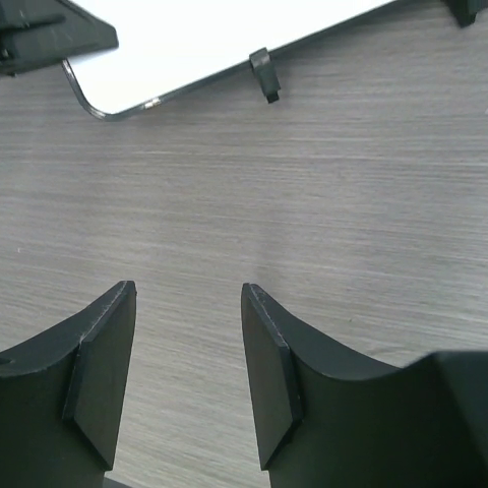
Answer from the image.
Q1. Give the lateral move that would center the gripper on the whiteboard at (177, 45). Answer in cm.
A1. Left: 1.0 cm

Q2. Along the gripper's forward direction, how far do the fingertips have left to the whiteboard, in cm?
A2. 20.2 cm

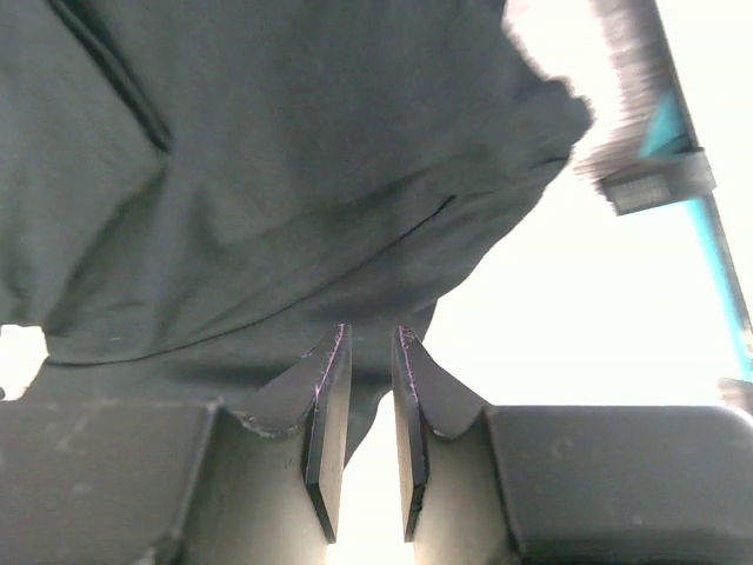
Q3. Give the lateral move that would center the gripper on the cloth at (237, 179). Answer in cm.
A3. Left: 4.7 cm

Q4. Along the gripper's forward direction, how far do the fingertips have left to the cloth, in cm?
A4. 4.9 cm

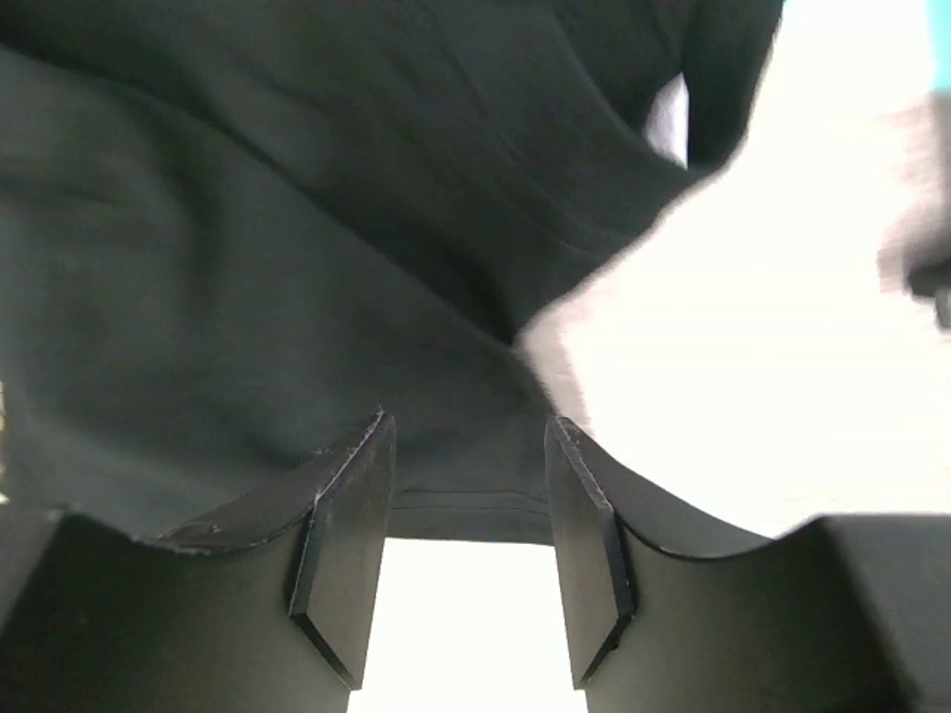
Q5. Give the lateral move that would center the gripper on the black t-shirt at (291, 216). Answer in cm.
A5. Left: 4.9 cm

Q6. Along the gripper's forward direction, how far do the fingertips have left to the black t-shirt, in cm?
A6. 5.2 cm

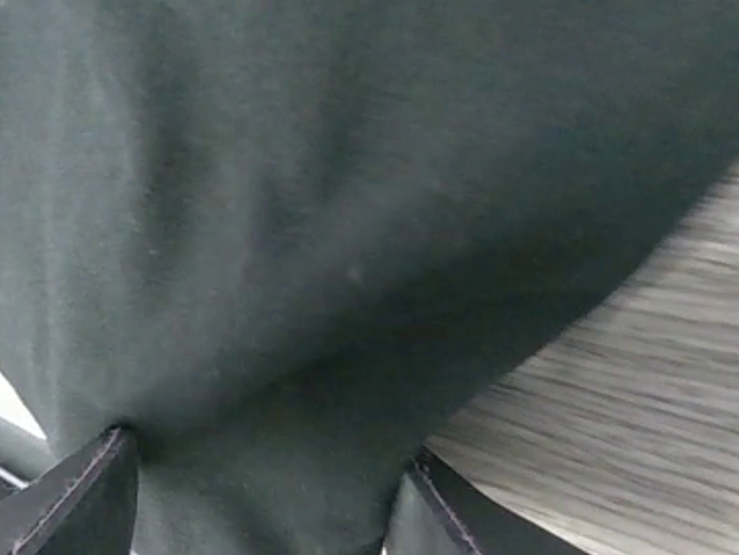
Q7. Along the gripper's forward direction, how far do the fingertips have left to the cloth at (265, 152), in cm?
A7. 2.4 cm

